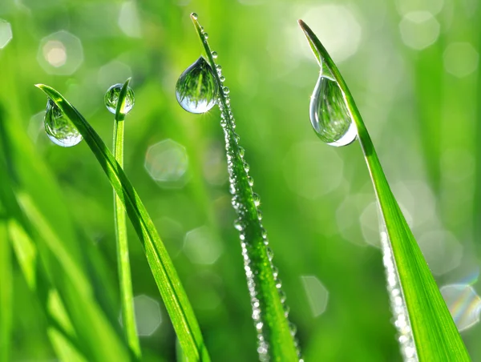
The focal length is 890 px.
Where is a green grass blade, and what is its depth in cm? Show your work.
Location: (253, 239)
Edge pixels: (193, 14), (282, 359)
Apparent size = √((282 − 193)² + (359 − 14)²) = 356 px
Physical size ≈ 2.2 cm
Distance = focal length × physical size ÷ apparent size = 890 × 2.2 ÷ 356 = 5.5 cm
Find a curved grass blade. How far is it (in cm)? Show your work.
Location: (123, 234)
Edge pixels: (125, 82), (137, 356)
Apparent size = √((137 − 125)² + (356 − 82)²) = 274 px
Physical size ≈ 1.8 cm
Distance = focal length × physical size ÷ apparent size = 890 × 1.8 ÷ 274 = 5.8 cm
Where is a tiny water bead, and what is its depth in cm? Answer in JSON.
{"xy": [331, 114], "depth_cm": 5.4}
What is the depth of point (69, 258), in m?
0.071
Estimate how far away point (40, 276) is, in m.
0.066
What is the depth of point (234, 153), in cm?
5.3
